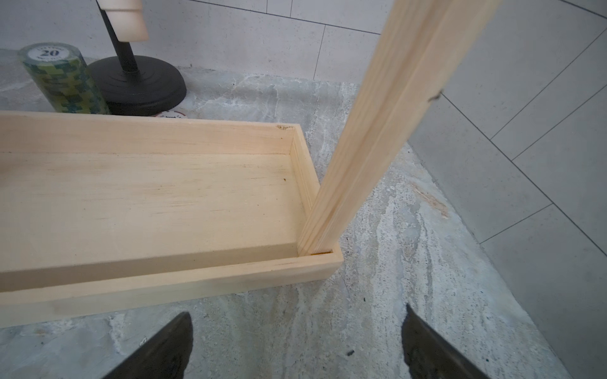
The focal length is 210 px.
What's the left-right and up-down distance between where the gripper is pointing and the green patterned roll at (x=53, y=62) (centimetres)? Tell me briefly. It needs 19.6 cm to the left and 10.5 cm up.
Up-down offset from the TCP line to the black round-based stand at (x=140, y=83), per the wrist camera (centimetres)? Tell me briefly. You need 9.2 cm up.
to reach the post at (x=431, y=29) the gripper should move how much each direction in its frame
Measure in centimetres. Tell me briefly. 3.7 cm to the right, 10.1 cm up and 1.0 cm forward from the fingertips.
